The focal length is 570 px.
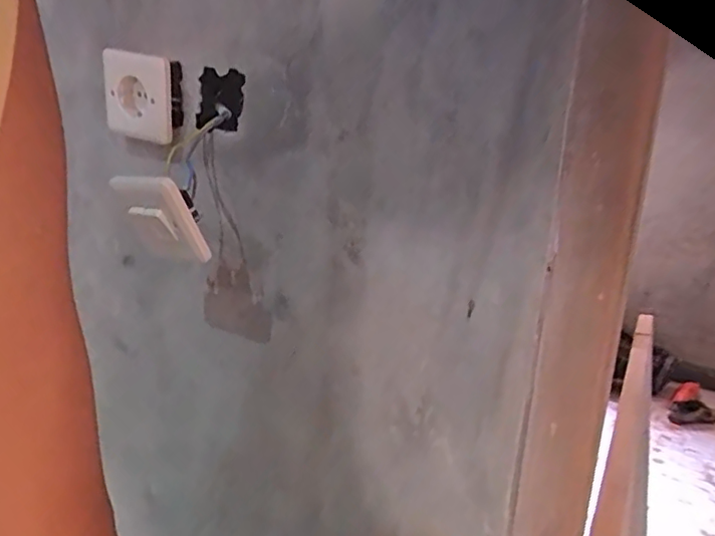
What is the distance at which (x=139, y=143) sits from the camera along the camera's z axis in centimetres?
56.1

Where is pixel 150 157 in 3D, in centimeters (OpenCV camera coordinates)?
(-20.3, -10.8, 55.8)

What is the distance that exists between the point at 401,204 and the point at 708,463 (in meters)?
2.209

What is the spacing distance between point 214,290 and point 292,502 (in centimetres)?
22.4

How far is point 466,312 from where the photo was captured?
45.6 cm

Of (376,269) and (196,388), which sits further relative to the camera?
(196,388)

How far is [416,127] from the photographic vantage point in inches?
18.25

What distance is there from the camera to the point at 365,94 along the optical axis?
458mm

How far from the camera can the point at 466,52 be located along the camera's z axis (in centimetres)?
42.8

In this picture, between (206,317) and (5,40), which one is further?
(206,317)

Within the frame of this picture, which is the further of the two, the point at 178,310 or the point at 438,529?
the point at 178,310

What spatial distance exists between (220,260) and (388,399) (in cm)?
21.2

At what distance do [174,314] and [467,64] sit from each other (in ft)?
1.253

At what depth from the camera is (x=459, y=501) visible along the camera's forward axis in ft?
1.567

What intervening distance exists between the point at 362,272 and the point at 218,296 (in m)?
0.166

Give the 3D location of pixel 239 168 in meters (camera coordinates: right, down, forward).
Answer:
(-0.110, -0.094, 0.535)

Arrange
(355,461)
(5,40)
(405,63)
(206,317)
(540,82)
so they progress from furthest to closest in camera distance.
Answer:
(206,317), (355,461), (405,63), (540,82), (5,40)

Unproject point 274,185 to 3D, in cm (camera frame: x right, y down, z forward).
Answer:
(-7.5, -7.5, 51.9)

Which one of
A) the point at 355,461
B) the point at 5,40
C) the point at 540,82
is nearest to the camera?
the point at 5,40

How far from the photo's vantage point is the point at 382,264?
476mm

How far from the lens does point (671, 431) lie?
7.391 feet

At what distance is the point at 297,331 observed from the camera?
0.528 m

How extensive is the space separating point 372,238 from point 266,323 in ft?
0.470
